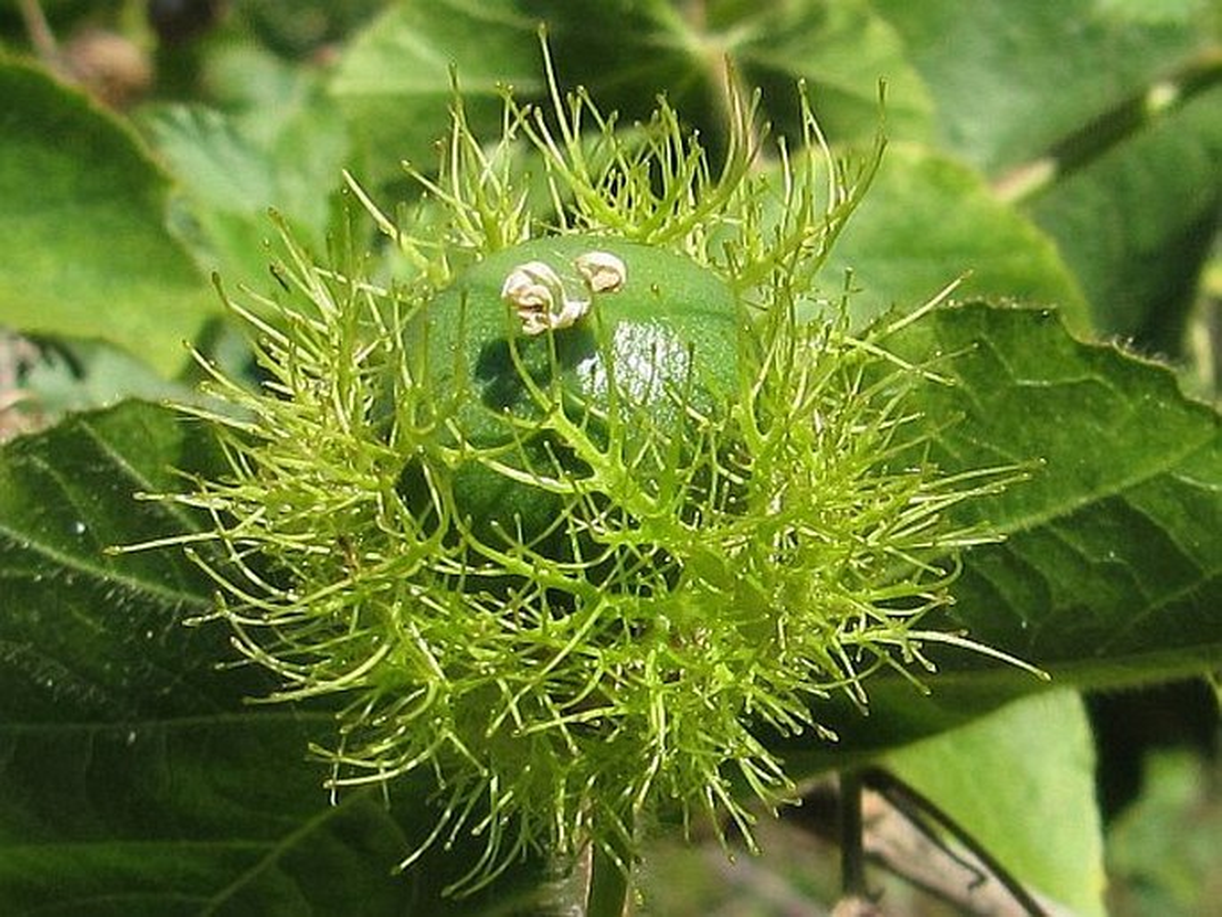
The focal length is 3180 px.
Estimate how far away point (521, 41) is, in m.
0.247
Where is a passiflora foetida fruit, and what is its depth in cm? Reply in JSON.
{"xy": [580, 486], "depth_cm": 15.8}
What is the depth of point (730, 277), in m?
0.163
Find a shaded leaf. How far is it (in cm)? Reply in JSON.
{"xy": [944, 241], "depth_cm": 22.5}
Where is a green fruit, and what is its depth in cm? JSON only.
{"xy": [569, 368], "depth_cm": 16.1}
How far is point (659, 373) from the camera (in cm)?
15.9
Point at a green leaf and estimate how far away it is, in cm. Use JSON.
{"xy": [1058, 525], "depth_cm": 17.9}
